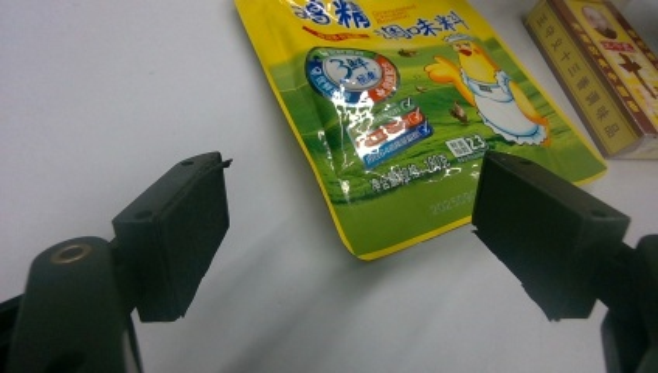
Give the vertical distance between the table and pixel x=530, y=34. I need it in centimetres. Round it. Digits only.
0
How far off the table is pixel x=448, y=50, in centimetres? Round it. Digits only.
2
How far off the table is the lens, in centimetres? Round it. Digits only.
12
